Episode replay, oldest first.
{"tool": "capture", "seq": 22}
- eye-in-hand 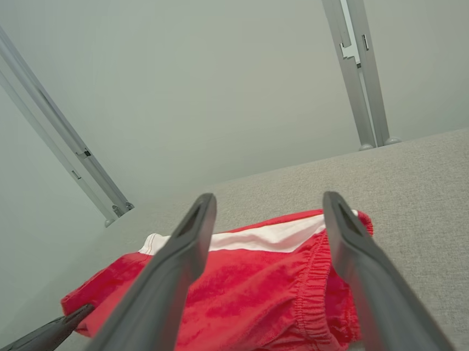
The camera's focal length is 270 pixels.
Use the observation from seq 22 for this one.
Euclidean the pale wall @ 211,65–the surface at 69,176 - 25.5 inches
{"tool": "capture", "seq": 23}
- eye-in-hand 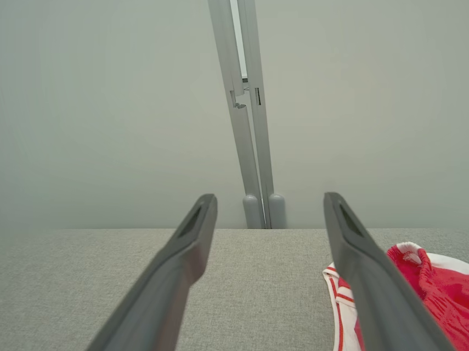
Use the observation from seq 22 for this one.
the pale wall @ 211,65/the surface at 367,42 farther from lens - the pale wall @ 211,65
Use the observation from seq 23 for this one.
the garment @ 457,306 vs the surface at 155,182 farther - the surface at 155,182
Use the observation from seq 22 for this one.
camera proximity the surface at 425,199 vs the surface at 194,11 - the surface at 425,199
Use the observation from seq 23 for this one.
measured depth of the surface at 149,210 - 30.4 inches
